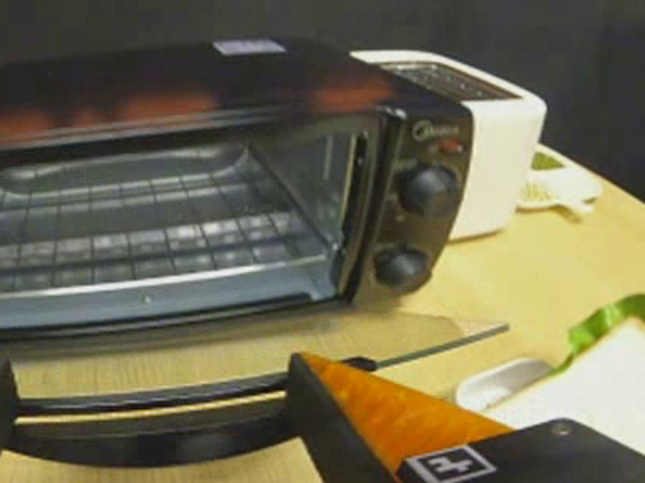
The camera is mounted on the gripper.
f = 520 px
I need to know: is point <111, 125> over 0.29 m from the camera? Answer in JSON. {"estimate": false}
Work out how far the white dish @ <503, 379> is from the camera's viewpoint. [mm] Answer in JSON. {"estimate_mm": 302}
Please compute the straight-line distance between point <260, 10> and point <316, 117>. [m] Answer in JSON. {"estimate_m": 0.501}
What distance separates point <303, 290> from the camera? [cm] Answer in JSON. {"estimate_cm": 36.1}
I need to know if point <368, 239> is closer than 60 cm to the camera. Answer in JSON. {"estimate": true}
